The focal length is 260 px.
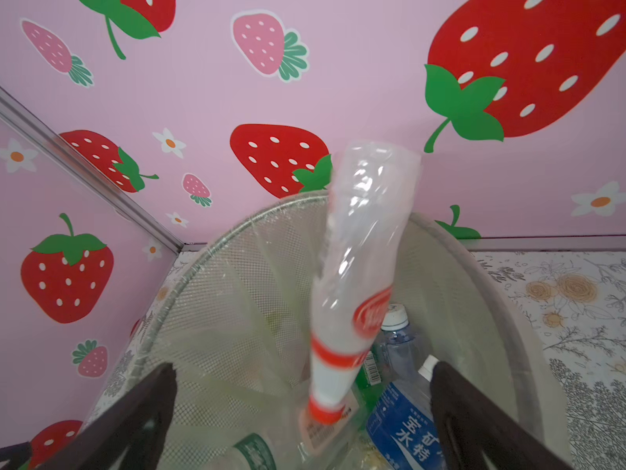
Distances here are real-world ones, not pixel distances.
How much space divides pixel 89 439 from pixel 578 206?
545 mm

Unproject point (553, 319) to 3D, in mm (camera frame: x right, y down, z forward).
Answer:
(317, 103, 363)

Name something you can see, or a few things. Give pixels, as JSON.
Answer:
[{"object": "blue-labelled water bottle", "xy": [403, 427]}]

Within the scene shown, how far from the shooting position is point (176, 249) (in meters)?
0.796

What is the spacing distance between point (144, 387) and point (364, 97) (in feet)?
1.156

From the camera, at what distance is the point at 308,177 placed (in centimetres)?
46.9

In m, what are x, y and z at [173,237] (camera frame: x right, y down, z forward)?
(-0.425, 0.006, 0.782)

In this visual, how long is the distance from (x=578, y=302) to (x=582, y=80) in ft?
0.847

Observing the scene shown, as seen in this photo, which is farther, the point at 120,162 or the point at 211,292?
the point at 120,162

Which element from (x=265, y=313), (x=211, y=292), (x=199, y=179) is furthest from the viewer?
(x=199, y=179)

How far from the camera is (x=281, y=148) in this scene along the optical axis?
0.435 meters

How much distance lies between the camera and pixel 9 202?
1.610 feet

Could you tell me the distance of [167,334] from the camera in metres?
0.229

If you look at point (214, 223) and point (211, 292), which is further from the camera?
point (214, 223)

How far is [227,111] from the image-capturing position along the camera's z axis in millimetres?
406

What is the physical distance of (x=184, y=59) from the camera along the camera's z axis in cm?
35.5

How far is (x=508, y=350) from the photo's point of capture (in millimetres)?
128

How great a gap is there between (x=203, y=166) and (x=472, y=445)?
54.5cm
